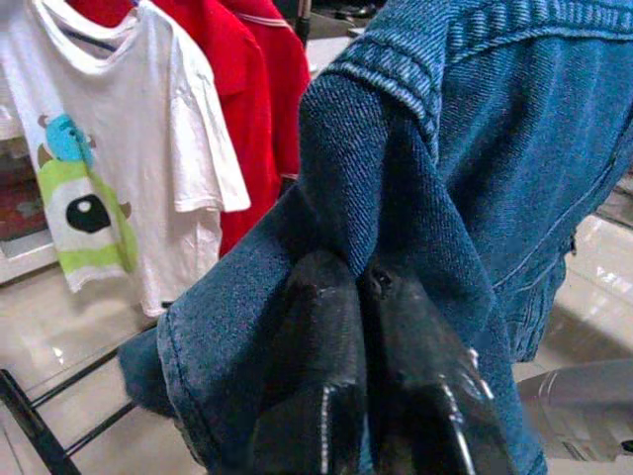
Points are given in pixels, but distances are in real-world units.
Q: need distance pixel x=450, y=128 to pixel x=430, y=219
A: ~0.025 m
Q: please estimate depth for pixel x=430, y=219
A: ~0.090 m
Q: Who's closer to the camera, pixel x=173, y=219 or pixel x=433, y=243?
A: pixel x=433, y=243
